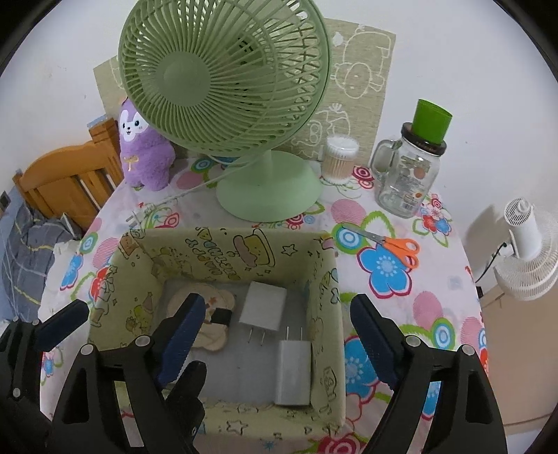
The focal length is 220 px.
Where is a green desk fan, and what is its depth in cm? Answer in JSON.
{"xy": [268, 189], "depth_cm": 32.6}
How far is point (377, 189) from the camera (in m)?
0.358
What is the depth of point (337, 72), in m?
0.273
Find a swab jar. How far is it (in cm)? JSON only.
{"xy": [340, 157], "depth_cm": 32.1}
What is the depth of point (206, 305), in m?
0.219
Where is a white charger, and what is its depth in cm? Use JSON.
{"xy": [263, 307], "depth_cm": 20.2}
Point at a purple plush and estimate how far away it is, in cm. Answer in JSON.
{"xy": [142, 154], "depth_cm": 31.2}
